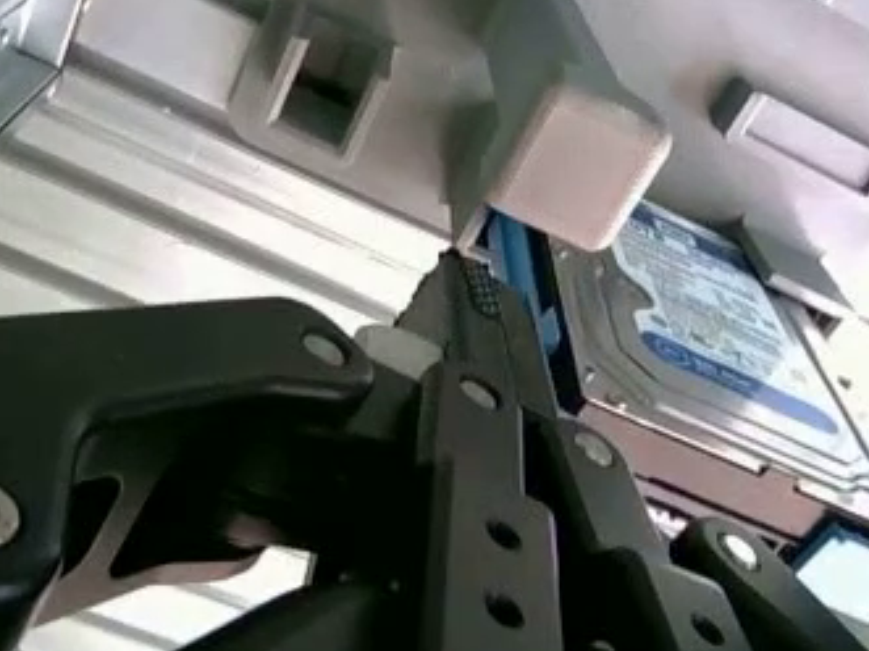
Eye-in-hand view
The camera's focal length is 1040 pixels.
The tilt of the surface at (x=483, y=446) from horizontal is 84 deg.
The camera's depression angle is 61 deg.
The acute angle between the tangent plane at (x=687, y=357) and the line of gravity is 2 deg.
